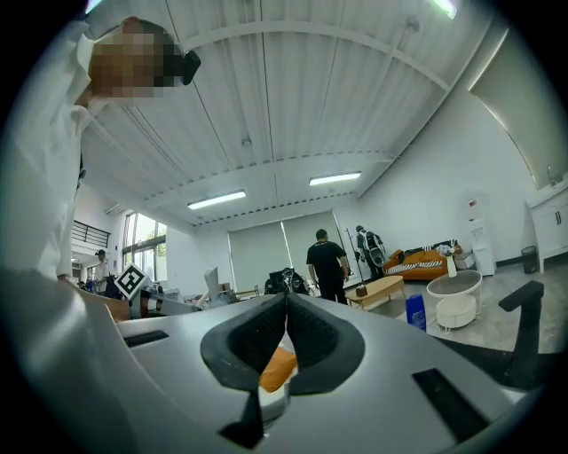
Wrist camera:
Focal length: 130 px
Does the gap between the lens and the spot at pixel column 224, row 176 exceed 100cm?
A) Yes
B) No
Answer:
A
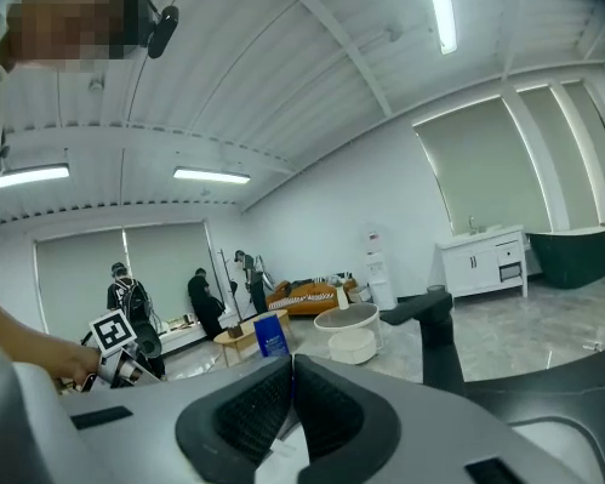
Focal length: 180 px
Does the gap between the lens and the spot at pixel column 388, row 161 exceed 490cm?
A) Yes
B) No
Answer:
B
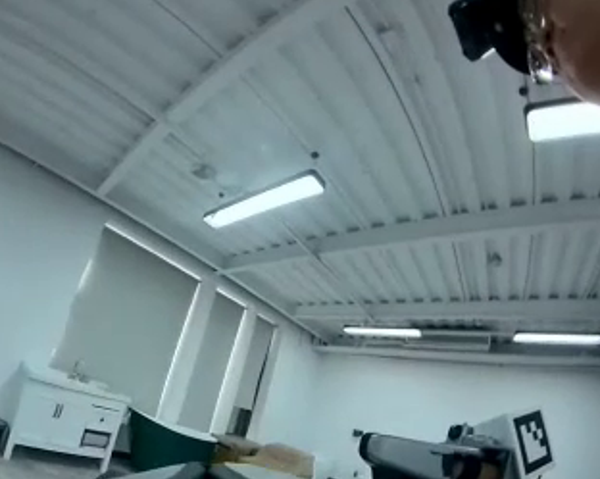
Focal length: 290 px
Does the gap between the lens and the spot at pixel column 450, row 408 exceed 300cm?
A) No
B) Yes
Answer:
B
